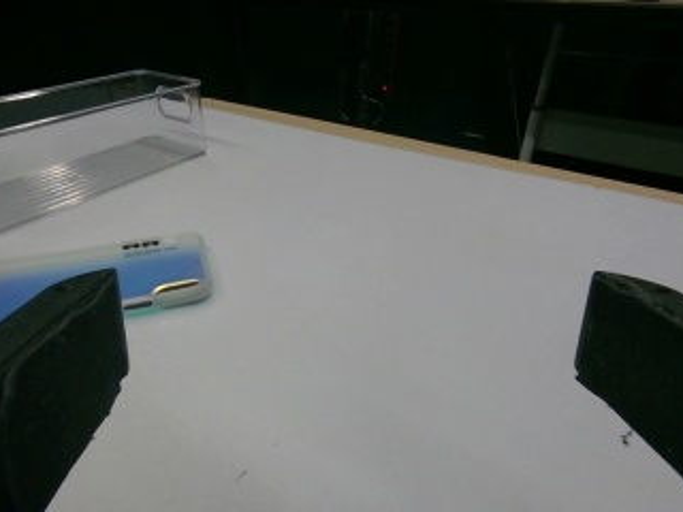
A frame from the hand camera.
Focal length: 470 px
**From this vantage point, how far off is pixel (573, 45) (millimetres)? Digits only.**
1549

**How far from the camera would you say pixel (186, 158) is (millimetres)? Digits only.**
462

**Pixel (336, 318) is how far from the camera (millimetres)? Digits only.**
263

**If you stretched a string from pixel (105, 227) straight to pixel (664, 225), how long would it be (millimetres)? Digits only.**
429

